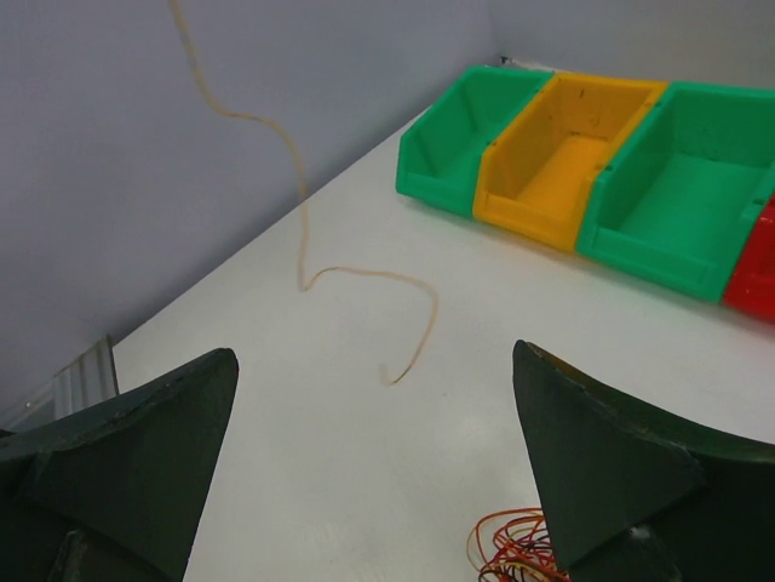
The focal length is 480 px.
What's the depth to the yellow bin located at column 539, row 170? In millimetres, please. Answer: 546 mm, roughly.
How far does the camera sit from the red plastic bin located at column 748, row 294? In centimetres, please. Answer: Around 34.4 cm.
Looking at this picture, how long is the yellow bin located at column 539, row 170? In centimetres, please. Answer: It's 18.4 cm long.
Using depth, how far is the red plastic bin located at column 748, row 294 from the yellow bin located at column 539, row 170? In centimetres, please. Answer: 26.3 cm or so.
